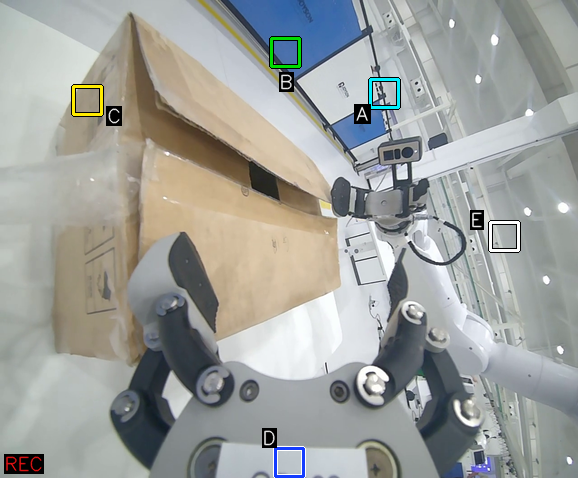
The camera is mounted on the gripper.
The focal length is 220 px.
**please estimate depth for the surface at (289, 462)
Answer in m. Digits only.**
0.05

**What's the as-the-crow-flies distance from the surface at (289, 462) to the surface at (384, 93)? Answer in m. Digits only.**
4.20

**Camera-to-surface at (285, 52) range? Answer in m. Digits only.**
2.25

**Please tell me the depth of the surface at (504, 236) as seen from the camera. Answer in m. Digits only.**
5.15

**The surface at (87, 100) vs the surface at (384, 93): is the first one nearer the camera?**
yes

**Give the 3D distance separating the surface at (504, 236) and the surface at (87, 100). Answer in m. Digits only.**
7.43

